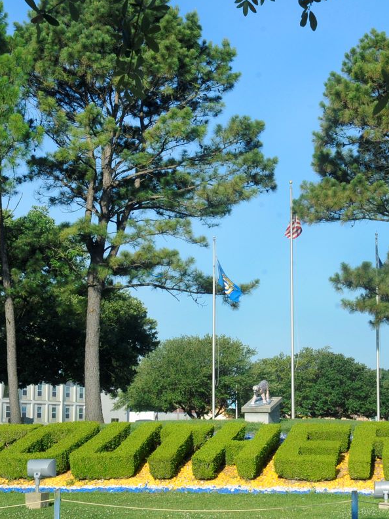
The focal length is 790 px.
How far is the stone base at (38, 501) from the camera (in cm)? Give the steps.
Edge pixels: (25, 500), (52, 500)
Real size ≈ 44.3 cm
Size in the image = 52 - 25 = 27 px
Depth = focal length · real size / size in the image = 790 · 44.3 / 27 = 1296.2 cm
